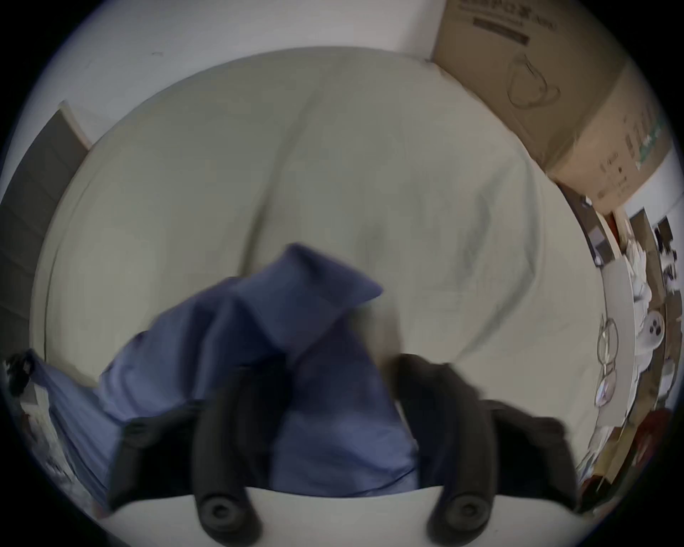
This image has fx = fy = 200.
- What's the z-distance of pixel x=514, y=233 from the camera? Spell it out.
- one hundred seventeen millimetres
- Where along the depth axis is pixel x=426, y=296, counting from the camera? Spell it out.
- ninety-six millimetres
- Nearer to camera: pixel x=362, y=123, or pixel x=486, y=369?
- pixel x=486, y=369
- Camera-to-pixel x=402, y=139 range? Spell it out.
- one hundred thirty-one millimetres
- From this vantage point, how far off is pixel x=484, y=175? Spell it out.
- one hundred thirty-one millimetres
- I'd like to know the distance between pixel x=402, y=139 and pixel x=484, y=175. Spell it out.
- seventy-seven millimetres
